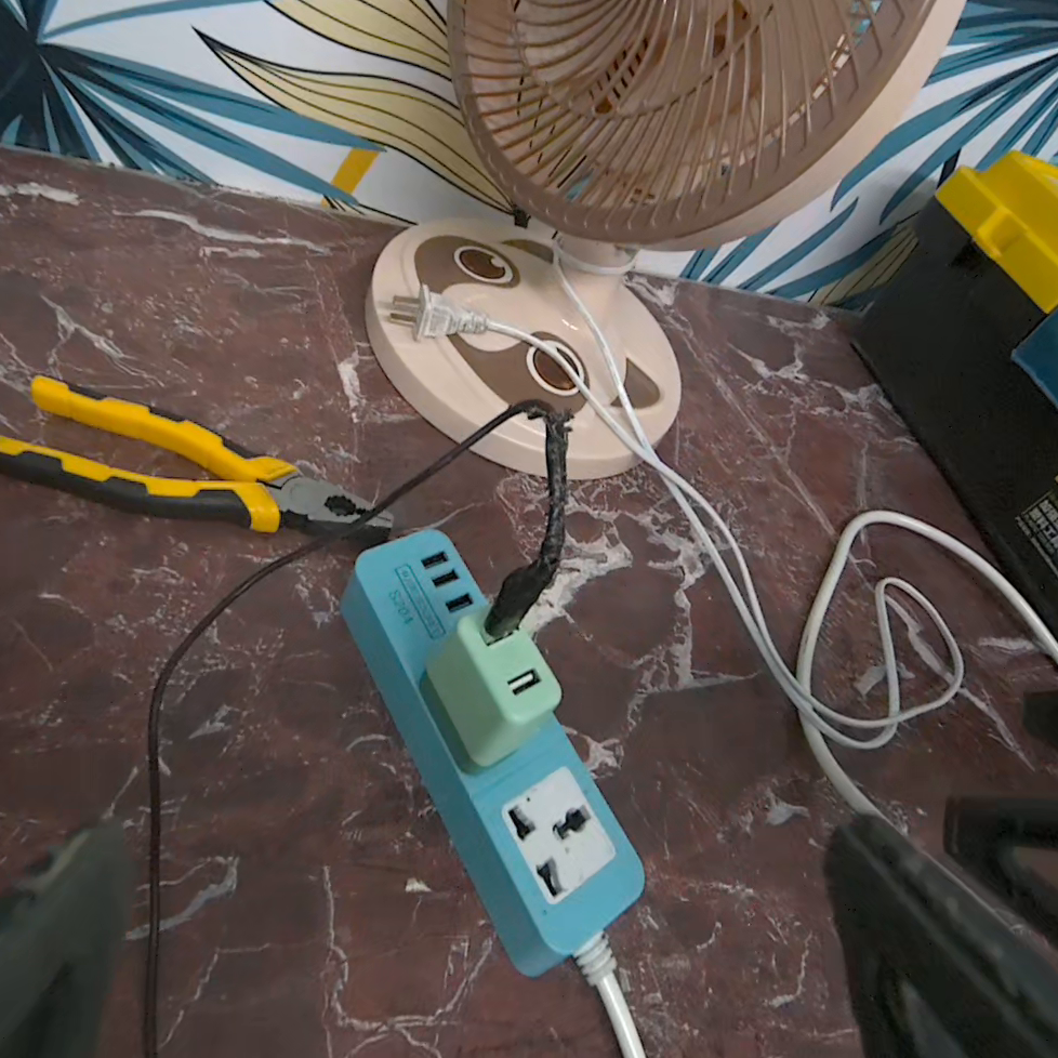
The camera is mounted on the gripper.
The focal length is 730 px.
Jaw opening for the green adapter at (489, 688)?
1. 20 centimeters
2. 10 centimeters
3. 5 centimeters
3.
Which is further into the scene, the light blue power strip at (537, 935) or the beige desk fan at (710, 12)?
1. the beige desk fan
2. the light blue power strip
1.
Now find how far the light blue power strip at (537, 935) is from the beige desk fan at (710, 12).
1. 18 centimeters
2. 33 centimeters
2.
